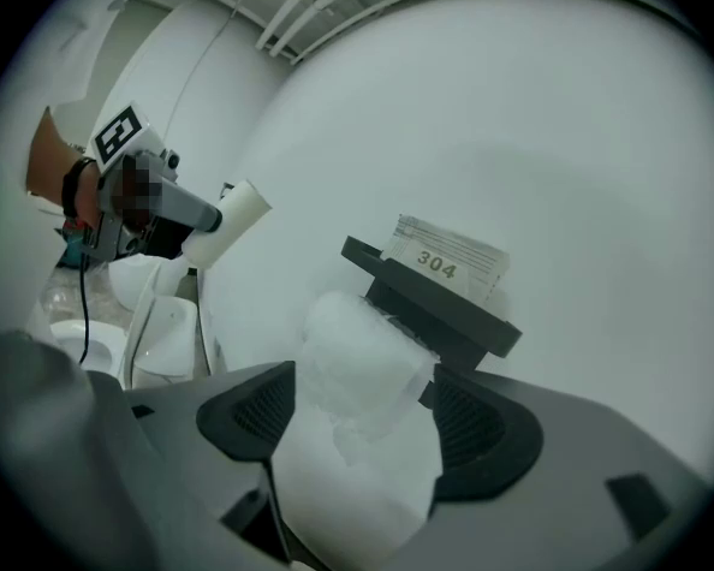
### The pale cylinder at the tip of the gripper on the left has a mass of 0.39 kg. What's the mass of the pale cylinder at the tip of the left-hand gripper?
0.39 kg

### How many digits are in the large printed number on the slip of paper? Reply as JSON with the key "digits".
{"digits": 3}

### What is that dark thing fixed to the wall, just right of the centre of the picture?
It is a dark paper-roll holder with a flat shelf on top.

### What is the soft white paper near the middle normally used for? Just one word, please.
Wiping

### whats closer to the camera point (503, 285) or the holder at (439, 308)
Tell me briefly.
The holder at (439, 308) is in front.

